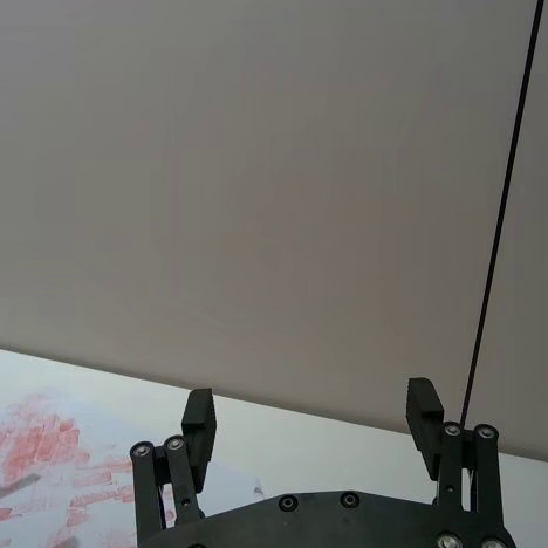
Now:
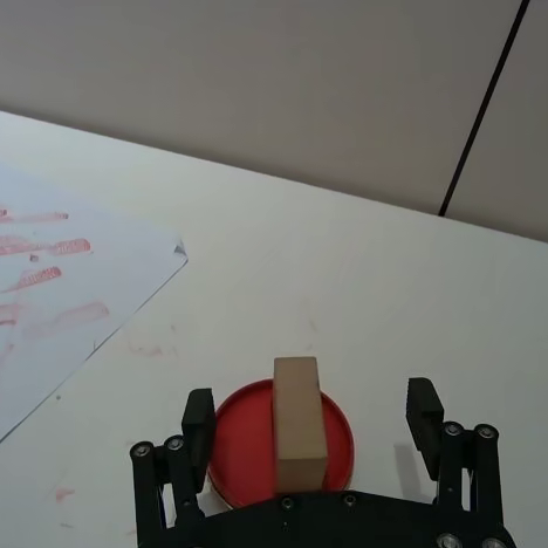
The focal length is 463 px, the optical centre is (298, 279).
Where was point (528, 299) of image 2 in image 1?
[535, 526]
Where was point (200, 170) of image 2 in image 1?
[263, 419]
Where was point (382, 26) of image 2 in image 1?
[389, 324]
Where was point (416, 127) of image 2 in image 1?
hidden
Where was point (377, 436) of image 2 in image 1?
out of view
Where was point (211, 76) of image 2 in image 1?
[271, 353]
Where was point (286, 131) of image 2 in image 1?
[327, 388]
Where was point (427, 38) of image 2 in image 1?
[422, 330]
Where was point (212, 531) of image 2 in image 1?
on the gripper
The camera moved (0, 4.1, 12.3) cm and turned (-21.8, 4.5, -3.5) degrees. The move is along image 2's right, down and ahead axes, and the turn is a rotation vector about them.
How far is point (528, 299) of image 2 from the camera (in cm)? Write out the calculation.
In image 1: (535, 526)
Lens distortion: small
Corrected for the turn = (535, 526) rotated by (21.8, -4.5, 3.5) degrees = (459, 336)
Parallax in x = 459 - 528 = -69 px
Pixels from centre = 459 - 298 = 161 px
Depth = (focal length · move right - pixels from centre · move ahead) / parallax = (463 · 0 - 161 · 12.3) / (-69) = (0 - 1980.3) / (-69) = -1980.3 / (-69) = 28.7 cm
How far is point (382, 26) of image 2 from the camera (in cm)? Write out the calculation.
In image 1: (389, 324)
Lens distortion: small
Corrected for the turn = (389, 324) rotated by (21.8, -4.5, 3.5) degrees = (356, 149)
Parallax in y = 149 - 26 = 123 px
Pixels from centre = 149 - 279 = -130 px
Depth = (focal length · move down - pixels from centre · move ahead) / parallax = (463 · 4.1 - (-130) · 12.3) / 123 = (1898.3 - (-1599)) / 123 = 3497.3 / 123 = 28.4 cm
